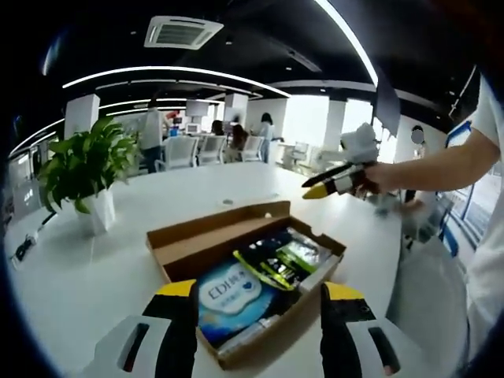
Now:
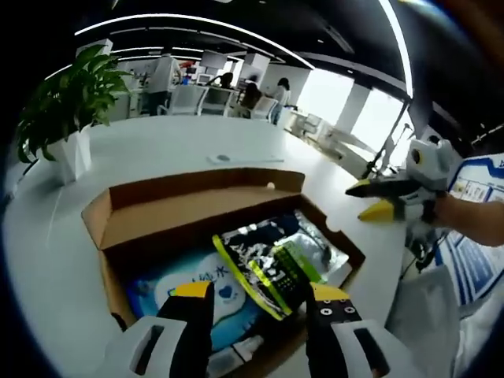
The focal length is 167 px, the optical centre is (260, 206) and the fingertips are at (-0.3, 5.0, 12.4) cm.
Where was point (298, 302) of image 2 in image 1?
[297, 281]
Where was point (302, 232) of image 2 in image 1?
[295, 241]
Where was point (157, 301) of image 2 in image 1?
[201, 300]
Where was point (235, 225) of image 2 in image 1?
[246, 244]
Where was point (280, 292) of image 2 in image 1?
[284, 278]
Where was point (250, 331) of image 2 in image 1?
[268, 308]
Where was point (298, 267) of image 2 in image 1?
[294, 262]
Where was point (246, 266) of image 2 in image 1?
[258, 266]
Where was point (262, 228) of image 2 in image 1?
[265, 243]
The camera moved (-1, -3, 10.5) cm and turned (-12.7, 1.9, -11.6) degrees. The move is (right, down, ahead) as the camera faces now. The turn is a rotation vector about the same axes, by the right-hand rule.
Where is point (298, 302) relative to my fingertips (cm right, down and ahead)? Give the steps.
Same point in image 1: (297, 281)
Lens distortion: large, but it mostly cancels out here
Without the rotation = (297, 281) rotated by (12.7, -1.9, 11.6) degrees = (278, 245)
Disparity in y = 245 - 302 = -57 px
Pixels from centre = 245 - 206 = 39 px
Depth = (focal length · move down - pixels from centre · move ahead) / disparity = (167 · (-3) - 39 · 10.5) / (-57) = (-501 - 409.5) / (-57) = -910.5 / (-57) = 16.0 cm
Right of the camera ≈ 4.2 cm
Down from the camera ≈ 10.6 cm
Offset = (right, down, depth) - fingertips = (4.2, 10.6, 16.0) - (-0.3, 5.0, 12.4) = (4.5, 5.6, 3.6) cm
Would closing now pinch that exact spot? no
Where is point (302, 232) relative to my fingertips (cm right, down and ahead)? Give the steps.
Same point in image 1: (295, 241)
Lens distortion: small
Without the rotation = (295, 241) rotated by (12.7, -1.9, 11.6) degrees = (285, 209)
Disparity in y = 209 - 232 = -23 px
Pixels from centre = 209 - 206 = 3 px
Depth = (focal length · move down - pixels from centre · move ahead) / disparity = (167 · (-3) - 3 · 10.5) / (-23) = (-501 - 31.5) / (-23) = -532.5 / (-23) = 23.2 cm
Right of the camera ≈ 6.1 cm
Down from the camera ≈ 3.8 cm
Offset = (right, down, depth) - fingertips = (6.1, 3.8, 23.2) - (-0.3, 5.0, 12.4) = (6.4, -1.2, 10.8) cm
Would closing now pinch that exact spot? no
